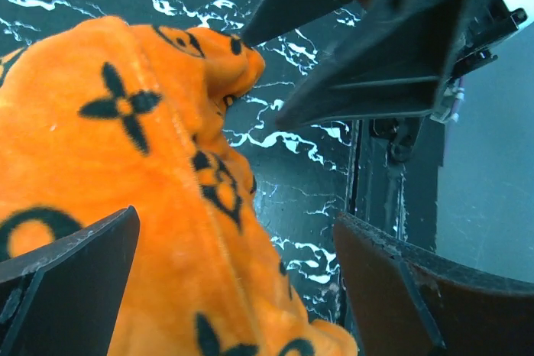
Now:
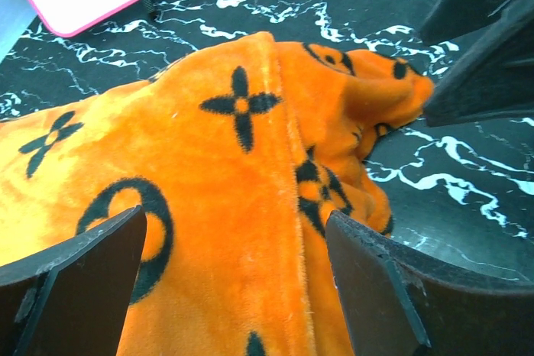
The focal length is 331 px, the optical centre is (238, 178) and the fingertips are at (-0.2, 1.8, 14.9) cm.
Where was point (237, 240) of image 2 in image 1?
[164, 240]
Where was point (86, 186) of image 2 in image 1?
out of view
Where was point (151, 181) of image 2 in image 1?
[55, 207]
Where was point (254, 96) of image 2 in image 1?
[134, 95]
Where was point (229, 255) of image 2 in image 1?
[160, 256]
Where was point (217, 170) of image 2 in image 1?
[123, 180]
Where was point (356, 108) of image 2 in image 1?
[212, 87]
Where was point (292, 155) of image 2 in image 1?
[185, 149]
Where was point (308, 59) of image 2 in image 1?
[166, 46]
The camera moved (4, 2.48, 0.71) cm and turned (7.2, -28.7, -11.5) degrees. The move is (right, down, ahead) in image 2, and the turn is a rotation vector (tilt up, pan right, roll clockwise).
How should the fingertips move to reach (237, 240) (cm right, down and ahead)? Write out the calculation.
In image 1: (164, 240)
Lens distortion: small
With the camera's turn undone = (164, 240) rotated by (-7.2, 28.7, 11.5) degrees = (317, 286)
Disparity in x = 317 - 237 = 80 px
Pixels from centre = 317 - 238 = 79 px
Depth = (focal length * move right - pixels from centre * move ahead) / disparity = (331 * 4 - 79 * 0.71) / 80 = (1324 - 56.09) / 80 = 1267.91 / 80 = 15.8 cm
Right of the camera = (x - centre x) * depth / focal length = (237 - 238) * 15.8 / 331 = 0.0 cm
Down from the camera = (y - centre y) * depth / focal length = (240 - 178) * 15.8 / 331 = 3.0 cm
Offset = (right, down, depth) - fingertips = (0.0, 3.0, 15.8) - (-0.2, 1.8, 14.9) = (0.2, 1.2, 0.9) cm
Between the fingers? maybe
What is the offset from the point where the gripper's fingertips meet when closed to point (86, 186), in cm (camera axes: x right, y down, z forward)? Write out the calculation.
In image 1: out of view, so can't triangulate
Depth by eye ≈ 18.0 cm
Right of the camera = (x - centre x) * depth / focal length = (86 - 238) * 18.0 / 331 = -8.3 cm
Down from the camera = (y - centre y) * depth / focal length = (186 - 178) * 18.0 / 331 = 0.4 cm
Offset = (right, down, depth) - fingertips = (-8.3, 0.4, 18.0) - (-0.2, 1.8, 14.9) = (-8.1, -1.4, 3.1) cm
Between the fingers? no
